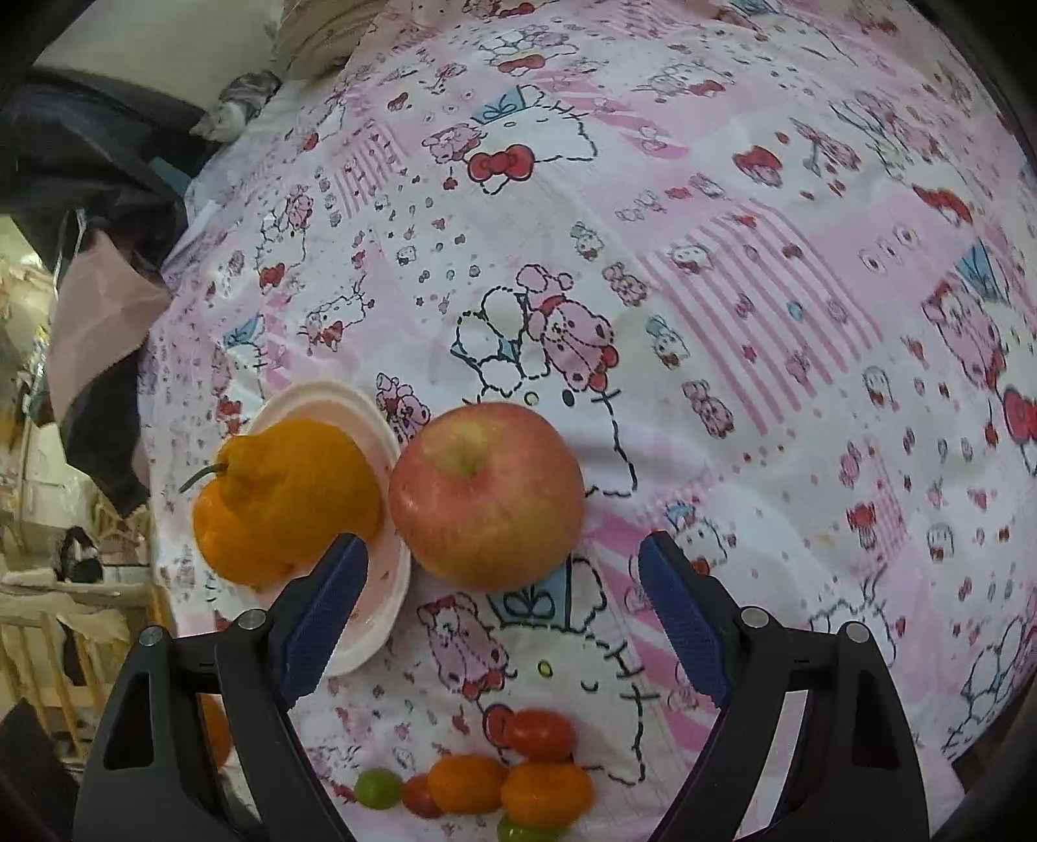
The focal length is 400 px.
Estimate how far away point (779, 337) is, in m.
0.14
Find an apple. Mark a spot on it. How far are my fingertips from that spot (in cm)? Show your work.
Where the fingertips would meet: pixel (505, 540), depth ≈ 12.9 cm
Apple: pixel (487, 486), depth ≈ 14.1 cm
Ahead = object depth - fingertip depth = 14.1 - 12.9 = 1.2 cm
Right of the fingertips ≈ -0.6 cm
Down from the fingertips ≈ -1.7 cm
Straight-line distance = √(ahead² + right² + down²) = √(1.2² + (-0.6)² + (-1.7)²) = 2.2 cm
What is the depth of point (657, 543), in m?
0.10
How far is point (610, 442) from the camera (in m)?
0.18
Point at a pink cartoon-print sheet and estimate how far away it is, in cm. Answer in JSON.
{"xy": [739, 238], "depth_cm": 15.6}
